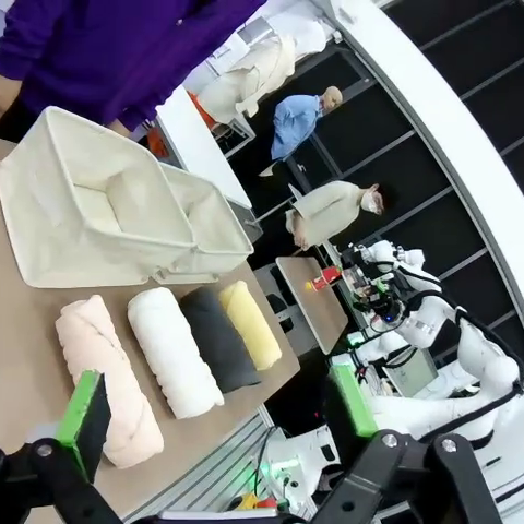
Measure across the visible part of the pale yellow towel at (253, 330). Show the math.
Physical size ≈ 21.0 cm
Opposite edges: (229, 286), (272, 364)
Apparent size = sqrt((272 - 229)^2 + (364 - 286)^2) = 89 px
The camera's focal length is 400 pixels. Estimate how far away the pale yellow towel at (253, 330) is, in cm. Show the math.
Depth = focal length * physical size / apparent size = 400 * 21.0 / 89 = 94.4 cm
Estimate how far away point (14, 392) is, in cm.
39.2
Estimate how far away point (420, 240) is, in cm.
418.7
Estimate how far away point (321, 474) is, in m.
1.03
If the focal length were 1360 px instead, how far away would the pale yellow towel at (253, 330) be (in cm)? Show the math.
Depth = focal length * physical size / apparent size = 1360 * 21.0 / 89 = 320.9 cm
